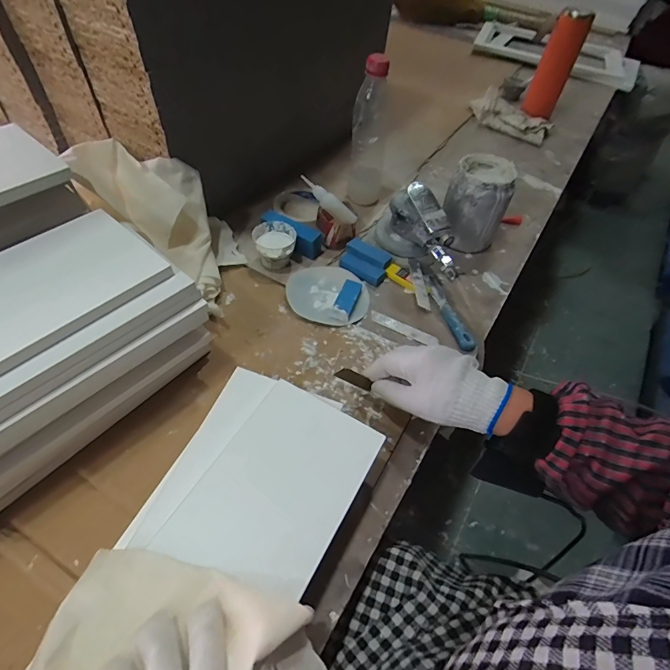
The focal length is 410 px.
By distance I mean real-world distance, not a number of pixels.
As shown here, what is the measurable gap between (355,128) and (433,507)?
107.3 cm

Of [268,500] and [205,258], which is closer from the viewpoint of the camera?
[268,500]

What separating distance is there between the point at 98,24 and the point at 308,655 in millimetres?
631

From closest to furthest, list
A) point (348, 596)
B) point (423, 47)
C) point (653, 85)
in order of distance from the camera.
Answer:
point (348, 596)
point (423, 47)
point (653, 85)

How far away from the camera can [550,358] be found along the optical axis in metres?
1.61

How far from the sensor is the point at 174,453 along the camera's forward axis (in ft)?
1.37

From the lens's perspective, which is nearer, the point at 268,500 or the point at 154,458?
the point at 268,500

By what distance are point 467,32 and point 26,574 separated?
1.82m

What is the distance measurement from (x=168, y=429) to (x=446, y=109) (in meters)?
1.02

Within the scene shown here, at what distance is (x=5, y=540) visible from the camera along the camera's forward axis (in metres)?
0.36

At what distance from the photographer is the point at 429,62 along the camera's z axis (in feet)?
3.65

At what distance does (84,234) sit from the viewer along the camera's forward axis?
1.534ft

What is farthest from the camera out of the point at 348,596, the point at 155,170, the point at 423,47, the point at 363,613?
the point at 423,47

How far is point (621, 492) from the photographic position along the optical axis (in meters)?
0.34

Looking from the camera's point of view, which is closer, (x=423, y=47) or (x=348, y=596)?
(x=348, y=596)

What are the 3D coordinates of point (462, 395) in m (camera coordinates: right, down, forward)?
(0.118, 0.057, 0.376)

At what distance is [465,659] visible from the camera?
24.5 cm

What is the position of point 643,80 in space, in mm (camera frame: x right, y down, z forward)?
(1517, -1251, 1997)

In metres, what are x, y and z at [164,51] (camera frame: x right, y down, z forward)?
(-0.372, -0.618, 0.884)

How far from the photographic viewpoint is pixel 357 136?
0.64 metres

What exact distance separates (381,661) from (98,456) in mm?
335

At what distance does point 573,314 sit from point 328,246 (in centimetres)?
159.4

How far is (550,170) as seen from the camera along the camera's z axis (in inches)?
34.46
